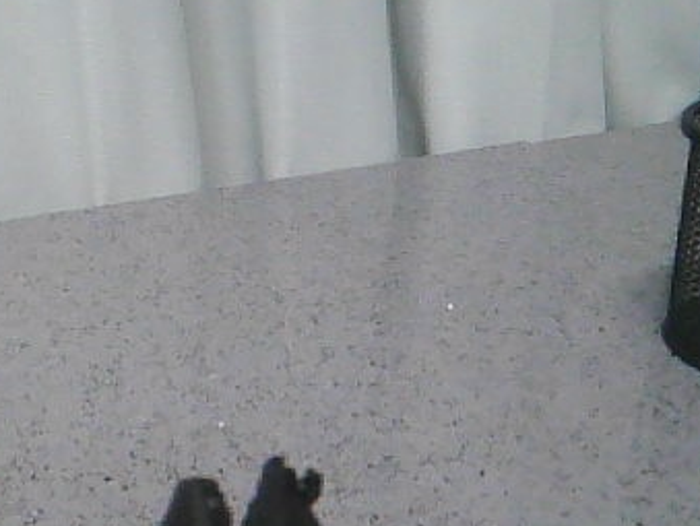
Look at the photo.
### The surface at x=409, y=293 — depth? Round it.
Seen from the camera, the surface at x=409, y=293 lies at a depth of 0.50 m.

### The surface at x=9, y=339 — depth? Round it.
Seen from the camera, the surface at x=9, y=339 lies at a depth of 0.46 m.

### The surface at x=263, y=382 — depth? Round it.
Seen from the camera, the surface at x=263, y=382 lies at a depth of 0.43 m.

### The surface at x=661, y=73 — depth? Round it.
Seen from the camera, the surface at x=661, y=73 lies at a depth of 0.75 m.

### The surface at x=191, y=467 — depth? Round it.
Seen from the camera, the surface at x=191, y=467 lies at a depth of 0.37 m.

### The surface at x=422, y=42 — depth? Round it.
Seen from the camera, the surface at x=422, y=42 lies at a depth of 0.65 m.

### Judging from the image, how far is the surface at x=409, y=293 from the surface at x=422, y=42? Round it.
The 3D distance between the surface at x=409, y=293 and the surface at x=422, y=42 comes to 0.22 m.

